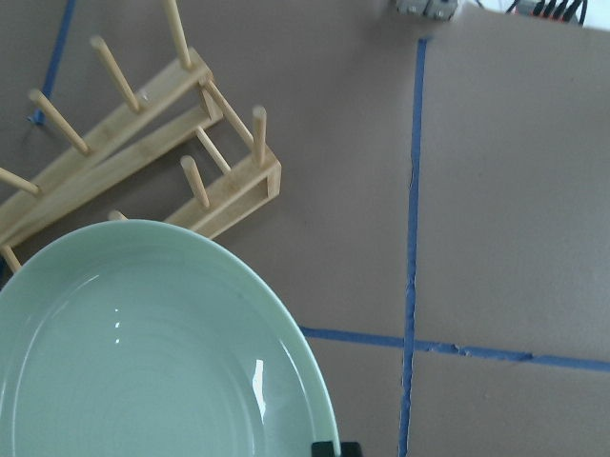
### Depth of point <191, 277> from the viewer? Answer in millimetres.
191 mm.

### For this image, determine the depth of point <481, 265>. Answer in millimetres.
464 mm.

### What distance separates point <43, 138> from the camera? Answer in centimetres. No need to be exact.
46 cm.

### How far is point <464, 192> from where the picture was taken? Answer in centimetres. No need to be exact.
48 cm.

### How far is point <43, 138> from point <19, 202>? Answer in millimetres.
97 mm.

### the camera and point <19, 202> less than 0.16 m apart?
Nope.

